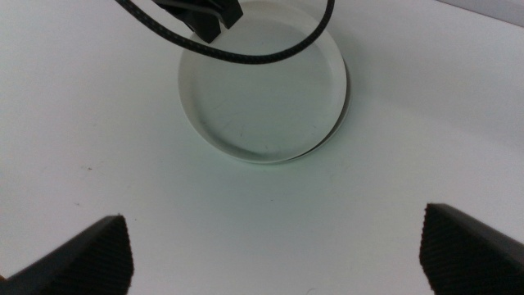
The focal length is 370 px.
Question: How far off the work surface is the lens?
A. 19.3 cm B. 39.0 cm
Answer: B.

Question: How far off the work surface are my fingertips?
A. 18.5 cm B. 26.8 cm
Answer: B.

